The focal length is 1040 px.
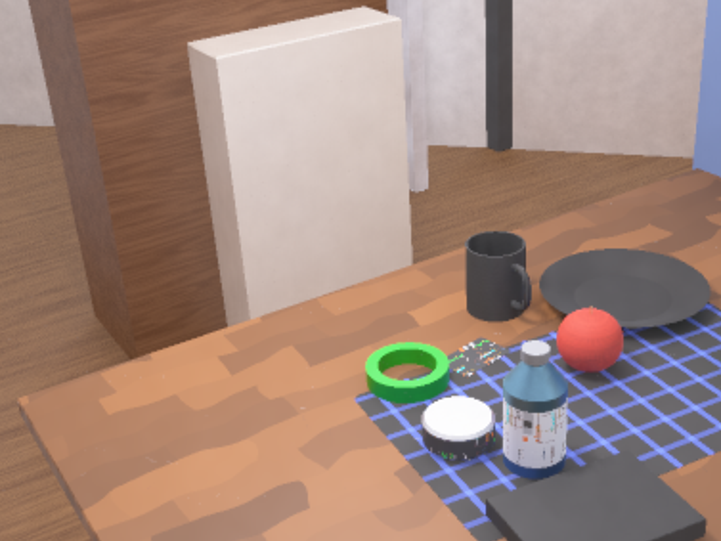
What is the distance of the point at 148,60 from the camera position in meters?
2.42

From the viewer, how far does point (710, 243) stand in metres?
1.62

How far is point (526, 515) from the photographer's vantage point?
41.60 inches

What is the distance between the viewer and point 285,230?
8.489 ft

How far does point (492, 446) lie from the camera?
1.19 metres

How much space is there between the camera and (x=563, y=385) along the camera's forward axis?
1.11 metres

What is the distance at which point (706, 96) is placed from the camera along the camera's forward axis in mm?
1828

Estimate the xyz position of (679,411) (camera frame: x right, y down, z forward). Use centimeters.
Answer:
(37.9, 16.9, 123.6)

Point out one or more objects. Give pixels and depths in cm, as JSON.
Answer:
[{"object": "plate", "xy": [626, 285], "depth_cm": 151.0}, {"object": "card", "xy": [475, 356], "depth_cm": 137.3}, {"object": "bottle", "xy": [534, 415], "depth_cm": 110.5}]

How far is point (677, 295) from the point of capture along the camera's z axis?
1.47 metres

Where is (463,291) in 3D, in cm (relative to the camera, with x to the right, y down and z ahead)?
(15.2, 3.2, 153.6)
